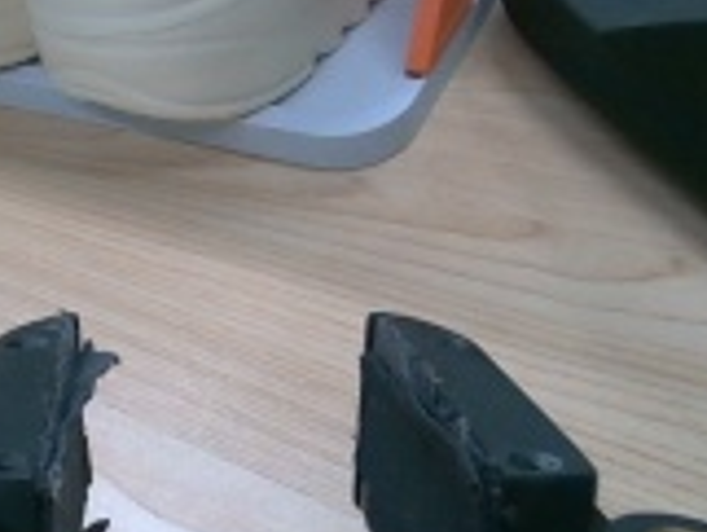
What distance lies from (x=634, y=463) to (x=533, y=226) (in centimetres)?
7.2

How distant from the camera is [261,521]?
0.206 m

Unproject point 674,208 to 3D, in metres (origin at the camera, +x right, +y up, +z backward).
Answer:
(0.077, 0.013, -0.260)

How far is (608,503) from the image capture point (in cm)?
20.5

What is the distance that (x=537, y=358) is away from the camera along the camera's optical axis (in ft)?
0.760

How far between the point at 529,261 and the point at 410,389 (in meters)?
0.161

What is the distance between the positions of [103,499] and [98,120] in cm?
14.2

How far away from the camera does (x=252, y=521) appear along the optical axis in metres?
0.206

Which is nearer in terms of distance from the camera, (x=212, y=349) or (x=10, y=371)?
(x=10, y=371)

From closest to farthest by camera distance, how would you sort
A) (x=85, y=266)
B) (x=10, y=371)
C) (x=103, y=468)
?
(x=10, y=371), (x=103, y=468), (x=85, y=266)

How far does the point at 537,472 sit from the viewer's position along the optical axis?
7.8 cm

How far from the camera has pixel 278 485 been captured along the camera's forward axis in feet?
0.696

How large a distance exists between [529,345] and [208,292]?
8.1 cm

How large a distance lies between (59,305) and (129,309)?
0.069 feet

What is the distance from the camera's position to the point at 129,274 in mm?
261

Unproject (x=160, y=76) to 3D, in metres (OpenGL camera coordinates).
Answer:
(-0.053, 0.052, -0.261)

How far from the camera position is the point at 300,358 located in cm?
23.6

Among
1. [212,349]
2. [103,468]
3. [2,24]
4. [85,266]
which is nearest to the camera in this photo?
[103,468]

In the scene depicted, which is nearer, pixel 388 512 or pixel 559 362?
pixel 388 512

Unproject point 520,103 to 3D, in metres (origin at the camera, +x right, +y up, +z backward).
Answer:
(0.045, 0.046, -0.294)

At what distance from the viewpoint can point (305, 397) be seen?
0.228m

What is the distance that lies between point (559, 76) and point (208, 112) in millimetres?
96

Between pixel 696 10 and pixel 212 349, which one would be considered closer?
pixel 212 349
